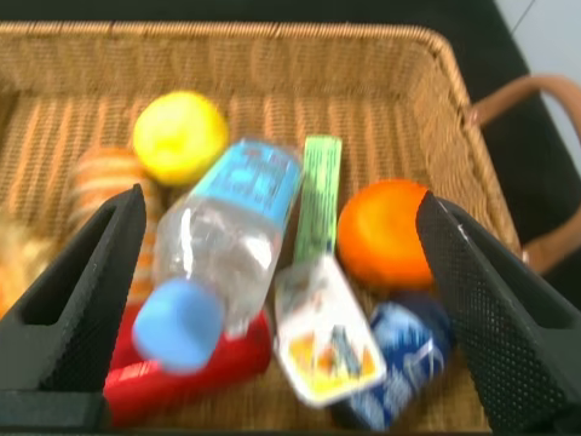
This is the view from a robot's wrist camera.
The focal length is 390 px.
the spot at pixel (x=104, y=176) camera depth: 27 cm.
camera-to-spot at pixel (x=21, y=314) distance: 7 cm.
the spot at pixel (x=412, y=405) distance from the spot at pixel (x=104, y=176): 26 cm.
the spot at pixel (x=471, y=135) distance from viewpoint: 29 cm.
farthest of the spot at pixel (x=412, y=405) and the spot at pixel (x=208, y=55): The spot at pixel (x=208, y=55).
